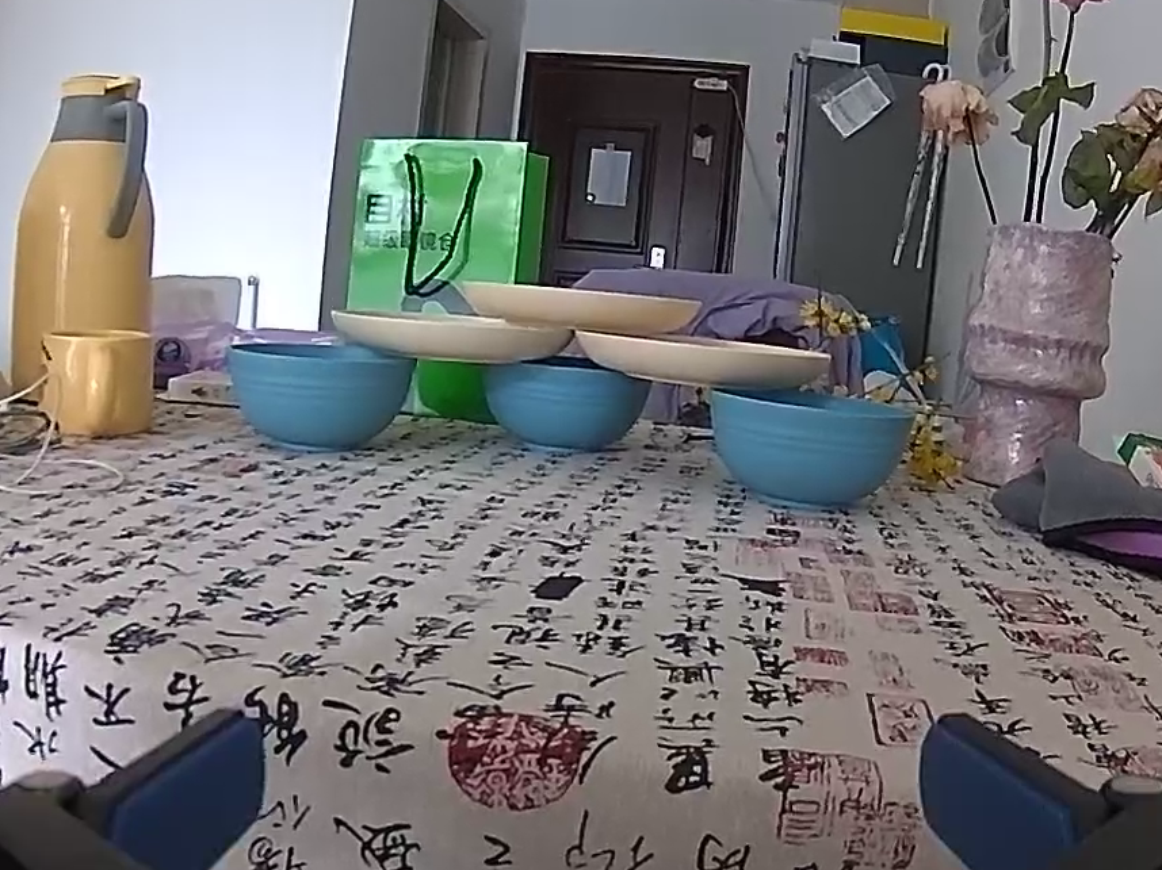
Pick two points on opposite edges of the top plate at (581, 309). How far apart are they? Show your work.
True size ~ 17.3 cm
Opposite edges: (469, 302), (692, 317)
Size in pixels = sqrt((692 - 469)**2 + (317 - 302)**2) = 224 px
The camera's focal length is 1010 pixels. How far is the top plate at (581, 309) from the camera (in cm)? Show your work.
Distance from the camera = focal length * true size / size in pixels = 1010 * 17.3 / 224 = 78.0 cm
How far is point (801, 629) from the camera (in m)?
0.419
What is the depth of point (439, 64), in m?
4.116
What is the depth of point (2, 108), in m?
3.173
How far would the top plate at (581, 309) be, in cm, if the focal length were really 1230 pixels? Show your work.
Distance from the camera = focal length * true size / size in pixels = 1230 * 17.3 / 224 = 95.0 cm
